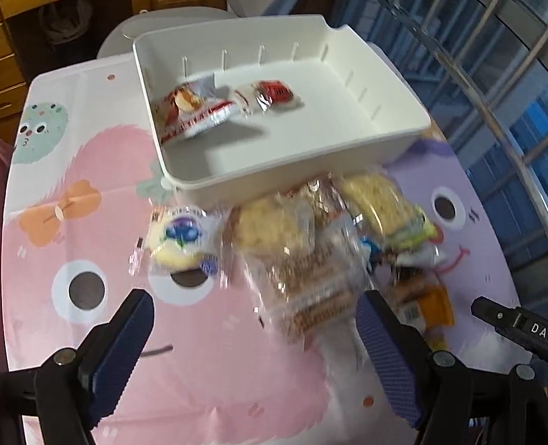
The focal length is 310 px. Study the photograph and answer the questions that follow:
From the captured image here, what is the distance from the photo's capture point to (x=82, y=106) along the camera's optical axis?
0.364 meters

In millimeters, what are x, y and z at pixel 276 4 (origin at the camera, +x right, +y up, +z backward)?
(13, 438, -519)

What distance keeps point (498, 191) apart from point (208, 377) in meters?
0.560

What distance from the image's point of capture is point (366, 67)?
0.403 meters

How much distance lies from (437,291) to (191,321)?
10.40 inches

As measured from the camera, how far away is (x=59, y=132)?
340 millimetres

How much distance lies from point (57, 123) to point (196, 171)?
0.751 feet

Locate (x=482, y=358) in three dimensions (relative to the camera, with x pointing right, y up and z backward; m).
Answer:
(0.278, -0.180, -0.315)

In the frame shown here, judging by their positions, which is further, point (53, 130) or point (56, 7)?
point (56, 7)

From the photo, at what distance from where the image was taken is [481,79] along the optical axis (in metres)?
0.440

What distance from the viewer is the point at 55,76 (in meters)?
0.381

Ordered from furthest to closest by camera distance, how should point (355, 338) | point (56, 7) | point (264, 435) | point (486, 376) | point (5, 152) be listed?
point (56, 7), point (5, 152), point (355, 338), point (264, 435), point (486, 376)

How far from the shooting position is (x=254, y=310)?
29.8 cm

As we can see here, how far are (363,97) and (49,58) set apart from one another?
1.441 meters

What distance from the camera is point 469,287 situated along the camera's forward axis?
35.4cm

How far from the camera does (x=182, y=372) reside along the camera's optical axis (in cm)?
26.1

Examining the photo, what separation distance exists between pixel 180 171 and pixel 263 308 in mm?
180

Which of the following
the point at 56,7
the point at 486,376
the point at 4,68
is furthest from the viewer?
the point at 56,7

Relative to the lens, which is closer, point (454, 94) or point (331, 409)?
point (331, 409)

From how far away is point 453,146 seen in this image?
1.823 ft

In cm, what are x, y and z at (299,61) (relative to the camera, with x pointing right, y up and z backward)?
(4.6, 26.6, -46.8)

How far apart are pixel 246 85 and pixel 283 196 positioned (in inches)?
7.58
